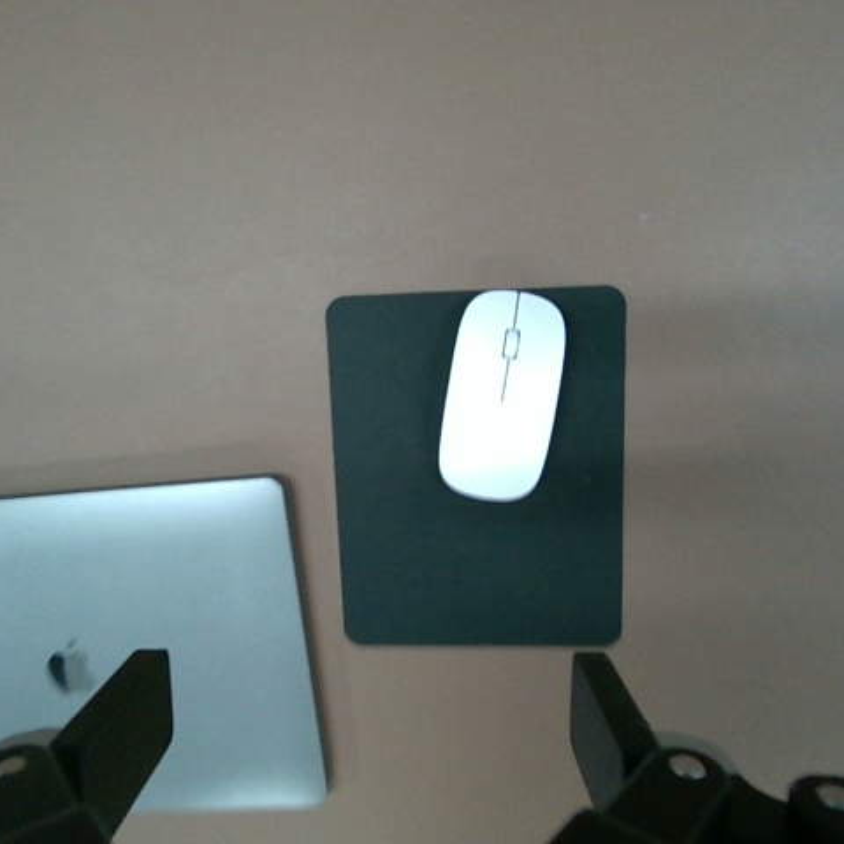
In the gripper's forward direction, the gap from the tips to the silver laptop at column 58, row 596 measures 0.245 m.
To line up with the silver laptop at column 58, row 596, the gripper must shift left.
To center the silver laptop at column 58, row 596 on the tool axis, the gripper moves 0.207 m left and 0.062 m down.
